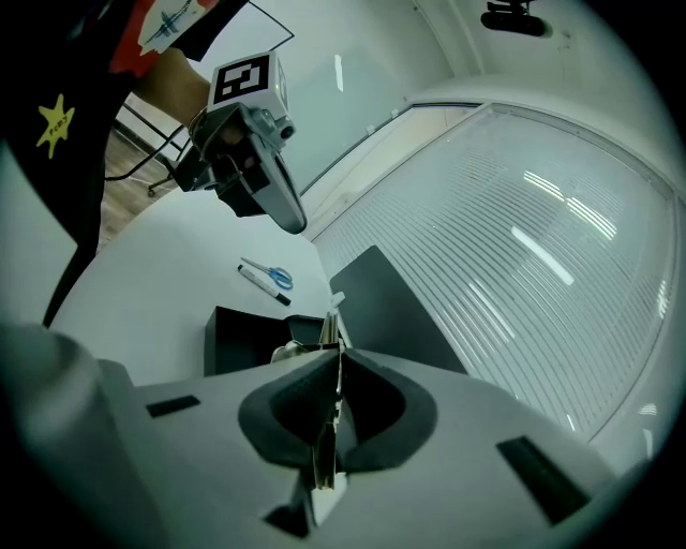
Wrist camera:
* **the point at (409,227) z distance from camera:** 58.4 cm.
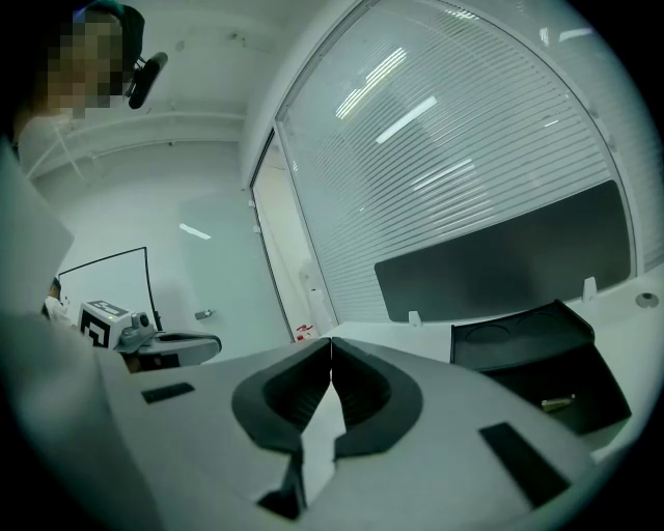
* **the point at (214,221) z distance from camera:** 144.4 cm.
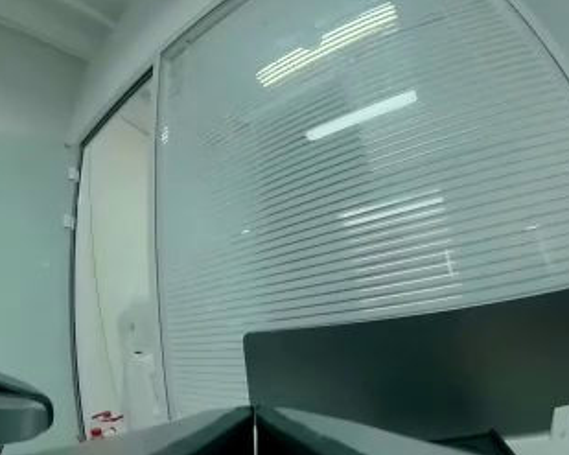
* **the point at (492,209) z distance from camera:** 48.1 cm.
